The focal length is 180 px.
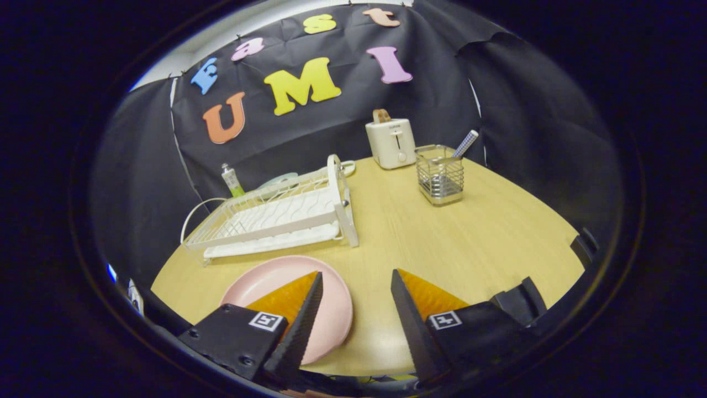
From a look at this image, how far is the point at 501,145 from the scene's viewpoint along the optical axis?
62.9cm

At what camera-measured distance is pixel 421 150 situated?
0.32 m

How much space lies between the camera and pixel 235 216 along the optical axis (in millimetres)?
463

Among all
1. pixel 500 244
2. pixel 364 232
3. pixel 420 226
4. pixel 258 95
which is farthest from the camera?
pixel 258 95

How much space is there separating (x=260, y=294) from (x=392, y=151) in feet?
1.65

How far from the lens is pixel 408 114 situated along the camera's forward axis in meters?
0.74

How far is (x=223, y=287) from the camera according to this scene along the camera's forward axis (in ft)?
0.71

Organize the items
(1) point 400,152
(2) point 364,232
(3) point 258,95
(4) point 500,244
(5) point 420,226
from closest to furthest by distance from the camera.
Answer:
(4) point 500,244 < (5) point 420,226 < (2) point 364,232 < (1) point 400,152 < (3) point 258,95

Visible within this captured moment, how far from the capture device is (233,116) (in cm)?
66.2

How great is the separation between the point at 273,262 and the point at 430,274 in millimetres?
222

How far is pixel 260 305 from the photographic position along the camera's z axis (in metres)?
0.08

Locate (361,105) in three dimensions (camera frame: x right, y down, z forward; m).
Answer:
(0.014, -0.526, 0.714)

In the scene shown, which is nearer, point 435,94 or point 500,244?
point 500,244

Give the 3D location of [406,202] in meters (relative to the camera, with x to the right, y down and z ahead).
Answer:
(0.095, -0.002, 0.343)

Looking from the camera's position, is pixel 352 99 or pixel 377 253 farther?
pixel 352 99

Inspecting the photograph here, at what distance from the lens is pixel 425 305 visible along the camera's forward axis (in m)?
0.08

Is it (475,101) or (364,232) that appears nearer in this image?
(364,232)

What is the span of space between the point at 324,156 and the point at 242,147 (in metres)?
0.46

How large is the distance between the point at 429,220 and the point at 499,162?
0.82m

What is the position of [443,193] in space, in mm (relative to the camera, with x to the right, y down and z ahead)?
(147, -19, 285)

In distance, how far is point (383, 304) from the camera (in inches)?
6.41

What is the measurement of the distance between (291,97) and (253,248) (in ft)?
2.66

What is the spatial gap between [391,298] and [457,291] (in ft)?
0.24
